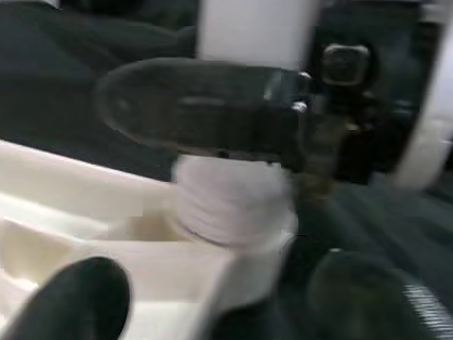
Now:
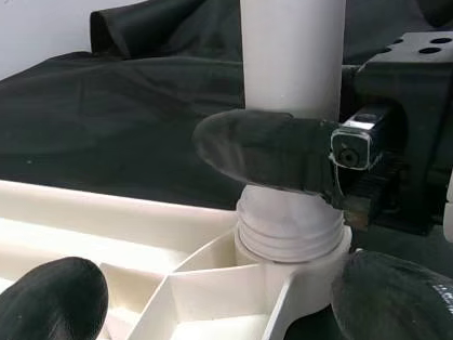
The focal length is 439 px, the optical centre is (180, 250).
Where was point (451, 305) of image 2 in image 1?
on the gripper
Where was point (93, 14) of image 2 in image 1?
out of view
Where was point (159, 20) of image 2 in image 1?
out of view
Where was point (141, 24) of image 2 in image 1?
out of view
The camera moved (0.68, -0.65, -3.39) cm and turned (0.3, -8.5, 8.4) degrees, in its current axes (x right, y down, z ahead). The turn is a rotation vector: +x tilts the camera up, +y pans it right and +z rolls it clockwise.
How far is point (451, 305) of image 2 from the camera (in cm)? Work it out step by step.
In image 1: it moves with the camera, so can't triangulate
Estimated depth ~ 6.9 cm
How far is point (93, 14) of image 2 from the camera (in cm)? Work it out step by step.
In image 1: out of view, so can't triangulate
Estimated depth ~ 56.3 cm
